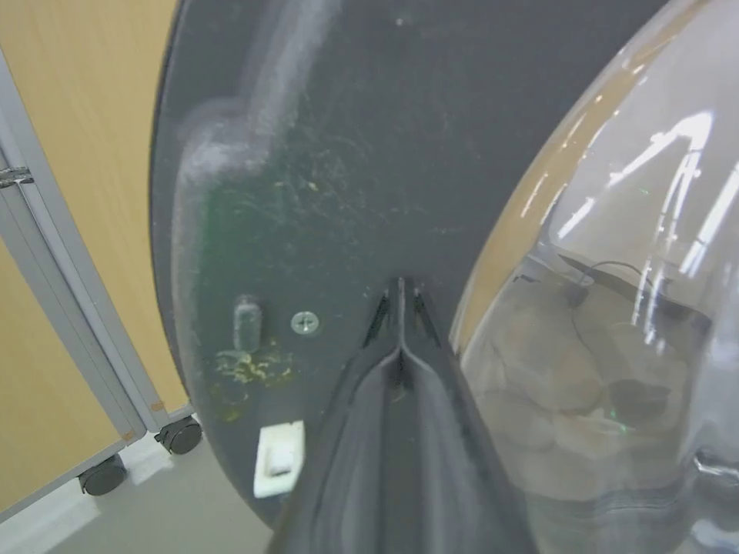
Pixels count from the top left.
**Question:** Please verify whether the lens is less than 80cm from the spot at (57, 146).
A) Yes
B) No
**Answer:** A

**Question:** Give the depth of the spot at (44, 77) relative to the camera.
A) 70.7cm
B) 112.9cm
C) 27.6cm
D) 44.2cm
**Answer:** D

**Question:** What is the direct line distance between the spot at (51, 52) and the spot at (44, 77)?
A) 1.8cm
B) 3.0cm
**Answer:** B

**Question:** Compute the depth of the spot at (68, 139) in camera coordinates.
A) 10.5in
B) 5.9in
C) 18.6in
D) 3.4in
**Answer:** C

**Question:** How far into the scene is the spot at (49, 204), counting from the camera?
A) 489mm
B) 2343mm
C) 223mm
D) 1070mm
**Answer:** A

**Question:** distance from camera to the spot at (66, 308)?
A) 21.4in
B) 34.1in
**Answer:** A

